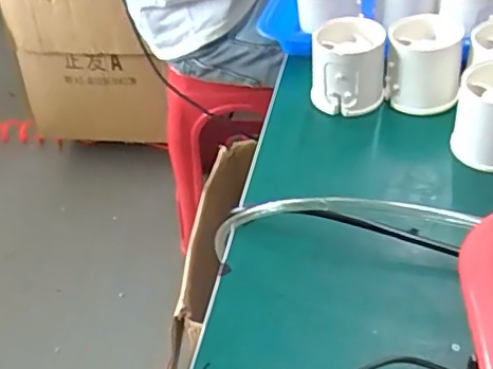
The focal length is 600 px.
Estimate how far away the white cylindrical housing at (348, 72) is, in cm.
44.3
